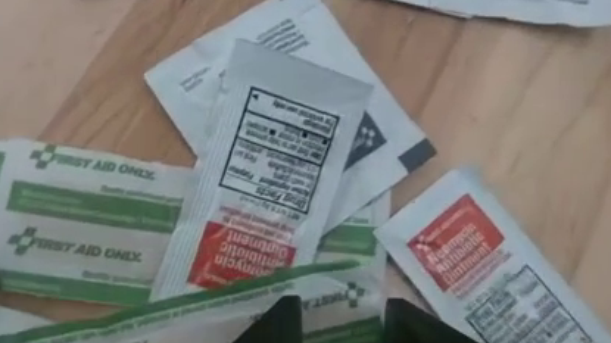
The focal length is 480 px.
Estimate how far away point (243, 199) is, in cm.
11.2
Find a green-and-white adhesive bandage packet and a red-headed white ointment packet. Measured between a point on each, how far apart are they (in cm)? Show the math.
Green-and-white adhesive bandage packet: pixel (72, 208), depth ~ 11.0 cm
Red-headed white ointment packet: pixel (479, 270), depth ~ 11.7 cm
Difference across the image ~ 9.7 cm
Depth difference = 11.7 - 11.0 = 0.7 cm
Straight-line distance = sqrt(difference across the image**2 + depth difference**2) = sqrt(9.7**2 + 0.7**2) = 9.7 cm
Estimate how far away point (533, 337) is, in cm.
11.6
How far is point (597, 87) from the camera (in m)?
0.13
